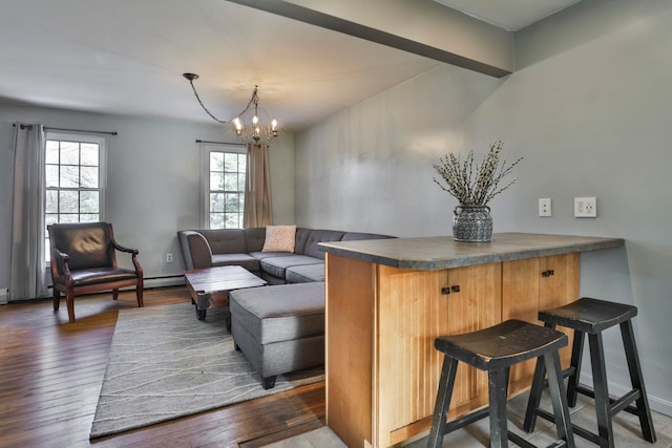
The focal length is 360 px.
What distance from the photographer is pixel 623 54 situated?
1887 mm

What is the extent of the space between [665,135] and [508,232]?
975 mm

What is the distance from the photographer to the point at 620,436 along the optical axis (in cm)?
165

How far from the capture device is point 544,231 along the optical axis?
7.43 ft

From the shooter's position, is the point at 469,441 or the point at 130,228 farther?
the point at 130,228

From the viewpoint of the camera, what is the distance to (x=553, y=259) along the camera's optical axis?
2.01m

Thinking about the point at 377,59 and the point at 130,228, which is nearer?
the point at 377,59

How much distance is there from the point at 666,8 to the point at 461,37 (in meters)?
0.95

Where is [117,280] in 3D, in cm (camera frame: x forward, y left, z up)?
(378, 233, -60)

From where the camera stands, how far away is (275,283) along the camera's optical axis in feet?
13.9

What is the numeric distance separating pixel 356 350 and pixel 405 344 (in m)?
0.22

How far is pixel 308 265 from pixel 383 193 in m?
1.16

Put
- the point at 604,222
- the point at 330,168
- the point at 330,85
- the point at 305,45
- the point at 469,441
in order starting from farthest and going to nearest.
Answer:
1. the point at 330,168
2. the point at 330,85
3. the point at 305,45
4. the point at 604,222
5. the point at 469,441

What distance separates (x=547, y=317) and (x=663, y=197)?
871 mm

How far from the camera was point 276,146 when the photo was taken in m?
5.80

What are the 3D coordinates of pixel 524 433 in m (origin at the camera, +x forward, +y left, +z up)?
(1.69, -0.90, -1.00)

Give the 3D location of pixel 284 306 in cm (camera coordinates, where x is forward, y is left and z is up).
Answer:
(223, 33, -52)

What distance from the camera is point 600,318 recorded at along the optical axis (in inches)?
59.7

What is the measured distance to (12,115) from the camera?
168 inches

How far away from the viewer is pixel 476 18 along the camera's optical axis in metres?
2.22

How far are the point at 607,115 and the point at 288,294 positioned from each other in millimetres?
2198

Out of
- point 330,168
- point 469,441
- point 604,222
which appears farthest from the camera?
point 330,168

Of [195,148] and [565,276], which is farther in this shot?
[195,148]
